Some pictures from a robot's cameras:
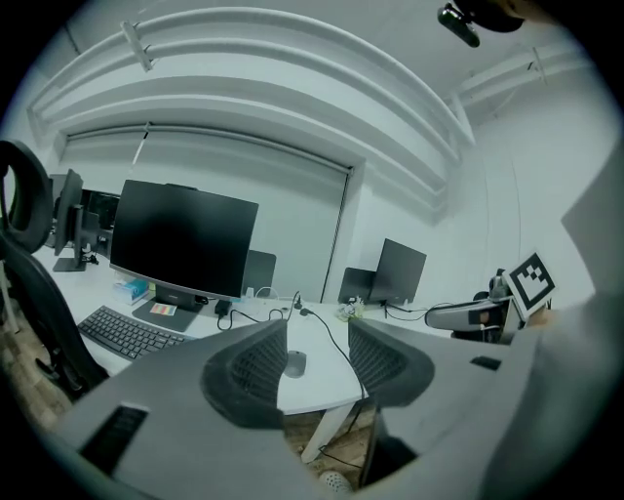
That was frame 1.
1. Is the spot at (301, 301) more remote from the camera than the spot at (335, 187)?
No
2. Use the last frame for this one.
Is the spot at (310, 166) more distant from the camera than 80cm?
Yes
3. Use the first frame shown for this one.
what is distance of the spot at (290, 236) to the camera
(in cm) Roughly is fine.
~103cm
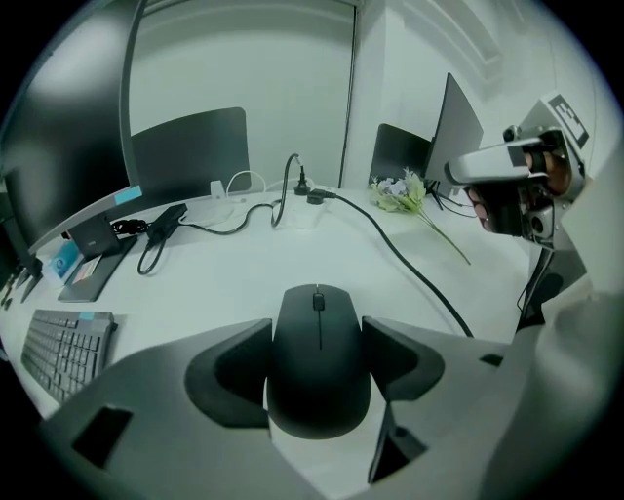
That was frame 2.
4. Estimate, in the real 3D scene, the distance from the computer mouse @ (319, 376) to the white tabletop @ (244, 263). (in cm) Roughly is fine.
~17cm
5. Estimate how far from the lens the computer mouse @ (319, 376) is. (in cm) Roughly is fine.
~8cm
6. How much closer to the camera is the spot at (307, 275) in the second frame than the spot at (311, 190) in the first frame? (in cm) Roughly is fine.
86cm
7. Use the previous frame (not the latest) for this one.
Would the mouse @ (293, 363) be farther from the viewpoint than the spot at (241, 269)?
No
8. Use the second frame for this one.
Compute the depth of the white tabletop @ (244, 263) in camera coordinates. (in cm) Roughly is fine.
~20cm
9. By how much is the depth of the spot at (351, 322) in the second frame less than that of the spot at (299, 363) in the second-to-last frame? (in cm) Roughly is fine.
23cm
